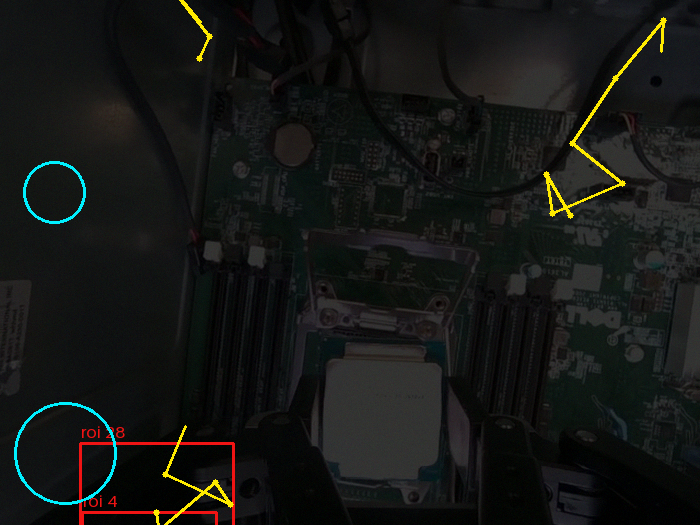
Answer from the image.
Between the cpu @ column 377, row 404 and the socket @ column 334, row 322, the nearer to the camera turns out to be the cpu.
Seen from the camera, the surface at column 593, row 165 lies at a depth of 20.0 cm.
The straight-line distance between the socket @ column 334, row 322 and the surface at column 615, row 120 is 15.3 cm.
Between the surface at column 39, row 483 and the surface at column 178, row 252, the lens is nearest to the surface at column 39, row 483.
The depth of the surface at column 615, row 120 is 18.6 cm.
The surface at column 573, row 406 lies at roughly 20.4 cm from the camera.
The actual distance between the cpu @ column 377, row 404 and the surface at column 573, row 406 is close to 11.7 cm.
